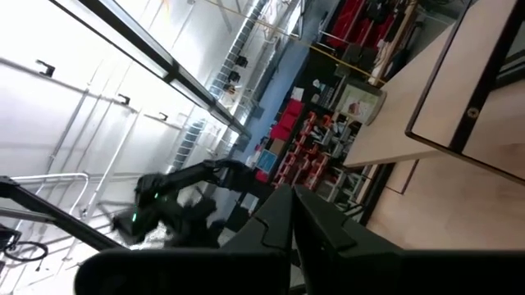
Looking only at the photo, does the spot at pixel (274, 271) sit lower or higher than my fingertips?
Lower

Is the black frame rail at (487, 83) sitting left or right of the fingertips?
Right

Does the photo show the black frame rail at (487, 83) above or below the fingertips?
Above

